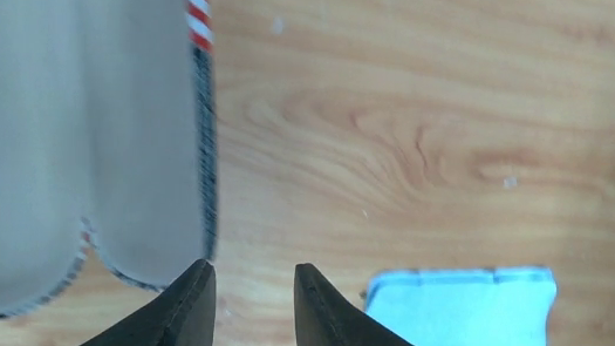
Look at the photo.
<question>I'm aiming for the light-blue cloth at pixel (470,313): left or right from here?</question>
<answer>Right.</answer>
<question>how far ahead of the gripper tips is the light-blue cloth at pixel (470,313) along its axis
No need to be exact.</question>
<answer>Around 65 mm.</answer>
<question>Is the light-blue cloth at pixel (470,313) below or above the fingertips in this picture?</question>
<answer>Below.</answer>
